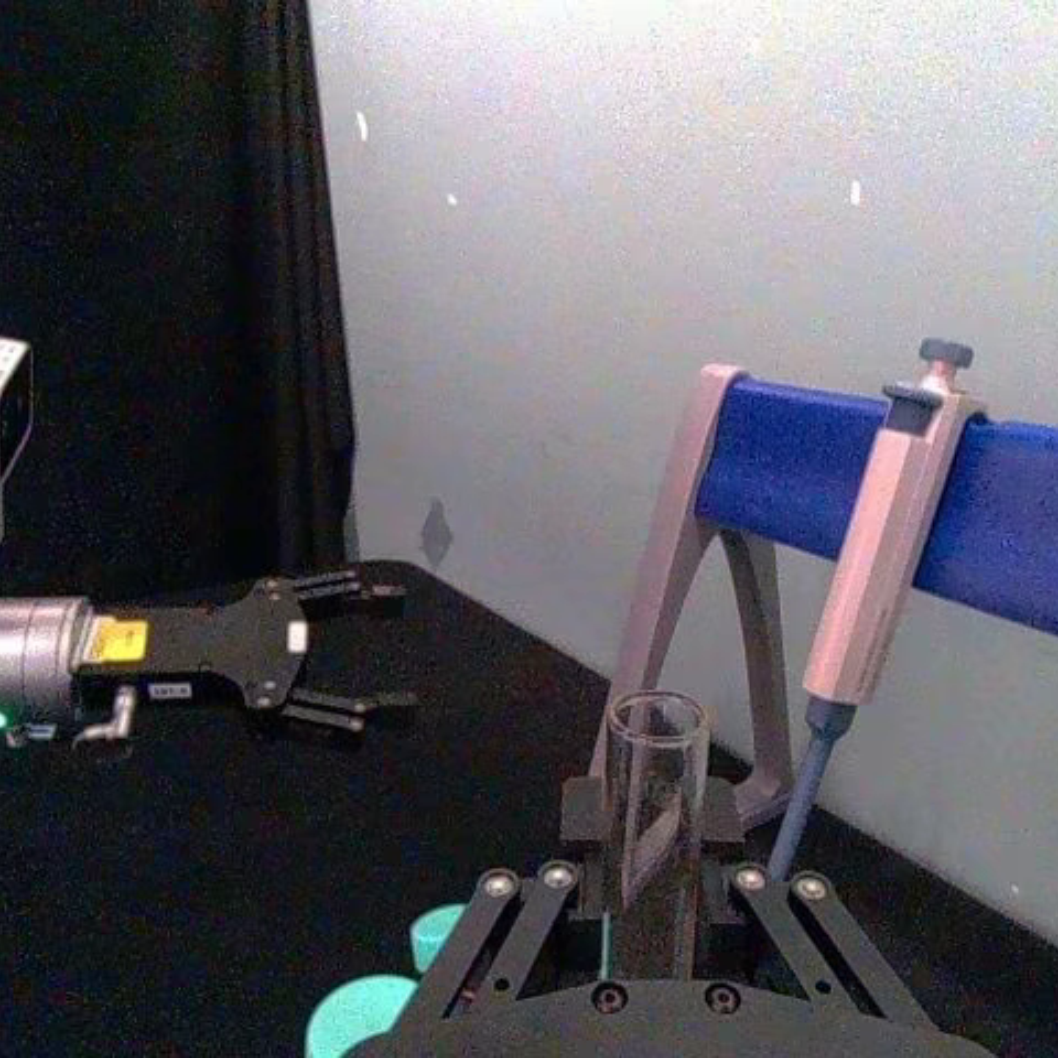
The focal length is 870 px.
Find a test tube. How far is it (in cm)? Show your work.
Location: (649, 761)
Endpoints: (609, 835), (699, 835)
Apparent size = 699 - 609 = 90 px
Real size ≈ 1.5 cm
Depth = focal length · real size / apparent size = 870 · 1.5 / 90 = 14.5 cm
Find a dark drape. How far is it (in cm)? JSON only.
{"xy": [120, 199], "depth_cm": 89.3}
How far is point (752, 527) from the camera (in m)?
0.392
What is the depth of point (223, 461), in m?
1.022
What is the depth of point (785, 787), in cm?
52.6
